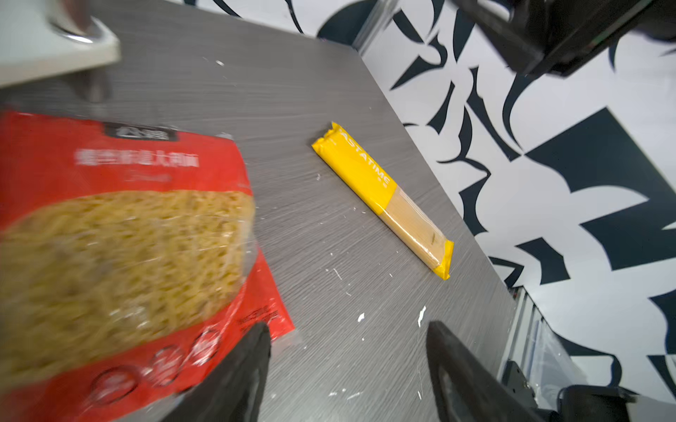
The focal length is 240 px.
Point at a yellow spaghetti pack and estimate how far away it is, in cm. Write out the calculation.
Pixel: (339, 150)
Opposite edges: (324, 135), (450, 263)
Size in the image = √((450 - 324)² + (263 - 135)²) = 180 px
Actual size ≈ 30.1 cm
Depth = focal length × actual size / size in the image = 240 × 30.1 / 180 = 40.1 cm
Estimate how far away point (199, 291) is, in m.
0.188
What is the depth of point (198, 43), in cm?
33.8
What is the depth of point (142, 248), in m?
0.174
